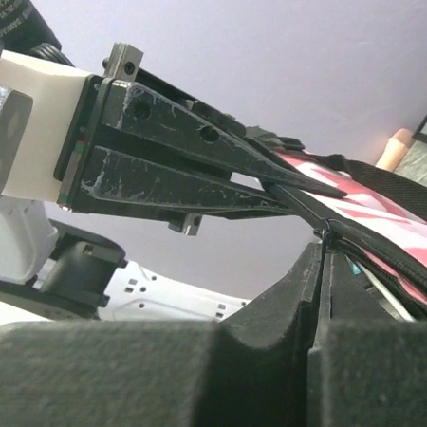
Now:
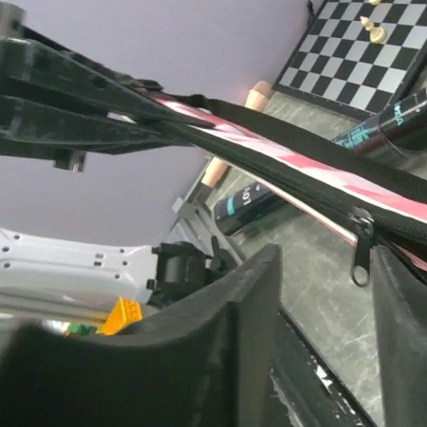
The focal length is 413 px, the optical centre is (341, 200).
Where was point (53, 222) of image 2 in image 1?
[198, 259]
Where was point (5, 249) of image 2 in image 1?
[142, 289]
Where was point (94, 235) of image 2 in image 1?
[231, 274]
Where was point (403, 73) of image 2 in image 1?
out of view
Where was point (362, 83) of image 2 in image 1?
out of view
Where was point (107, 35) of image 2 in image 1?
[258, 88]
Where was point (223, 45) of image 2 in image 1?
[365, 93]
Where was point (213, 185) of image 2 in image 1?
hidden
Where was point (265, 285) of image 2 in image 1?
on the gripper
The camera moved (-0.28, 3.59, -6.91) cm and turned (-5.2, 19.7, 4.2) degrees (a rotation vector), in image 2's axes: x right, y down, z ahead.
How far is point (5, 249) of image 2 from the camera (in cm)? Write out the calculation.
Same point in image 1: (142, 289)
Lens distortion: too large to triangulate
Depth: about 45.2 cm
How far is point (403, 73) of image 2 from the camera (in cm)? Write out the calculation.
Same point in image 1: out of view, so can't triangulate
Depth: about 56.8 cm
